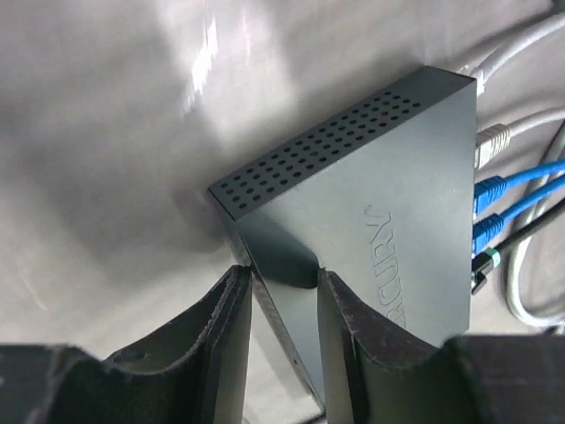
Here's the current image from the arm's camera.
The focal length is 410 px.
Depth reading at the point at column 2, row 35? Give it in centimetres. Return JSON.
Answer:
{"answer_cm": 9.7}
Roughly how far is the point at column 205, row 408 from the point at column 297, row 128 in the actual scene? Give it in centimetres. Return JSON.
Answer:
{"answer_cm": 10.4}
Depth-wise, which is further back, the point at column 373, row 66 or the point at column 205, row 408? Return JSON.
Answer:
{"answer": "point at column 373, row 66"}
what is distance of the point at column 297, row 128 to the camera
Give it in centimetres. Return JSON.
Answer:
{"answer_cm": 14.8}
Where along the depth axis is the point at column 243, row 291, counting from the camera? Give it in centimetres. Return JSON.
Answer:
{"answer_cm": 11.7}
